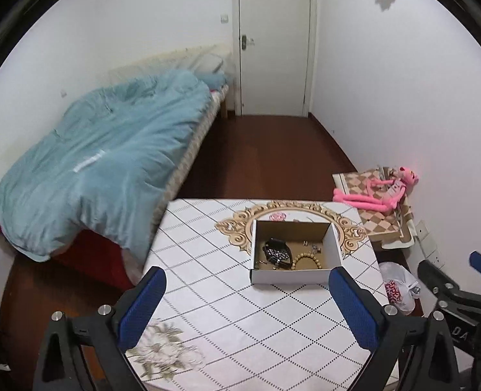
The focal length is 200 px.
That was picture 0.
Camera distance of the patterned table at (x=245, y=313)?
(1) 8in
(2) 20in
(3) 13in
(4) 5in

(3) 13in

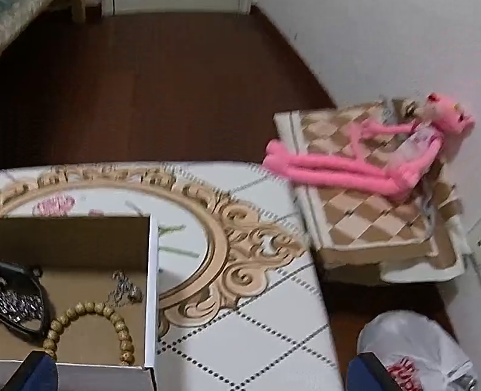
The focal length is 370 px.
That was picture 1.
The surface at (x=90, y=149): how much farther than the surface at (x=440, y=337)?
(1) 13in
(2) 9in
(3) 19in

(3) 19in

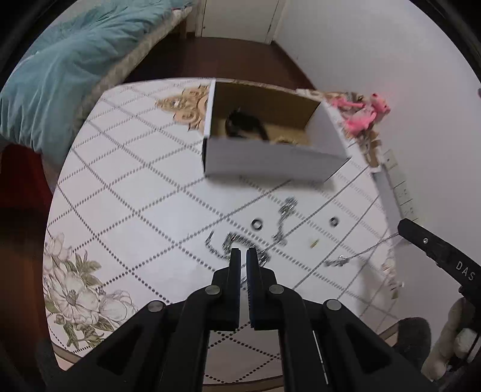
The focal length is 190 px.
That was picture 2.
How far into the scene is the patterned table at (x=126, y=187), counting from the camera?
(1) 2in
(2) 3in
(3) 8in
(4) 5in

(3) 8in

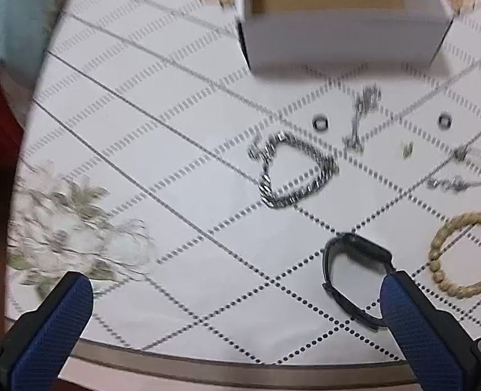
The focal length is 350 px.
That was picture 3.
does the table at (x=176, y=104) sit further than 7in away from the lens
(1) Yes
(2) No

(1) Yes

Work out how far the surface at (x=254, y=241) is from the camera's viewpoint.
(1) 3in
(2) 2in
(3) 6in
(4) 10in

(4) 10in

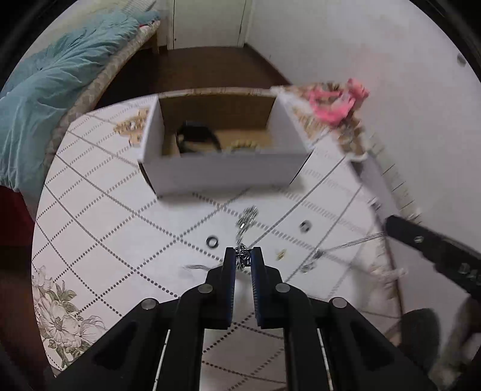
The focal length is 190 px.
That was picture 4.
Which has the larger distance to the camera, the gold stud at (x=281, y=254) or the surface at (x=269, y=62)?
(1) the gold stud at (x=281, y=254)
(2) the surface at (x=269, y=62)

(2) the surface at (x=269, y=62)

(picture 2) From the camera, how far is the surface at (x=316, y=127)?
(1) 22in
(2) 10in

(2) 10in

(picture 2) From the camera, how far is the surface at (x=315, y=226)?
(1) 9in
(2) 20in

(1) 9in

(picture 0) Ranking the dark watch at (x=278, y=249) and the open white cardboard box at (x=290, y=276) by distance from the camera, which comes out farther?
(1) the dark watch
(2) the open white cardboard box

(1) the dark watch

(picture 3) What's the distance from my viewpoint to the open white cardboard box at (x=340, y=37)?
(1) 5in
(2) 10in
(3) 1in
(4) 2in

(2) 10in

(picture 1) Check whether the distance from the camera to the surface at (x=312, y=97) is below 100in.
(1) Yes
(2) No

(1) Yes

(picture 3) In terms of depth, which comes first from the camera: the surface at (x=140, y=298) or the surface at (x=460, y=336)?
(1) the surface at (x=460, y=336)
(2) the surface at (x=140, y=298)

(1) the surface at (x=460, y=336)

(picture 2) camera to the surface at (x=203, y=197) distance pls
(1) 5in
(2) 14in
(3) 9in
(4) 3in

(3) 9in

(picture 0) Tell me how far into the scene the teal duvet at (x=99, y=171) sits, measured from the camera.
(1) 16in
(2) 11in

(1) 16in

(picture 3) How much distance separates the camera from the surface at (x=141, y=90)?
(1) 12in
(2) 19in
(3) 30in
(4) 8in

(1) 12in

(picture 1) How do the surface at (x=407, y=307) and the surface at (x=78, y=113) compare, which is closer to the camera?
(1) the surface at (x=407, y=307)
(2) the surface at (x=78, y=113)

(1) the surface at (x=407, y=307)

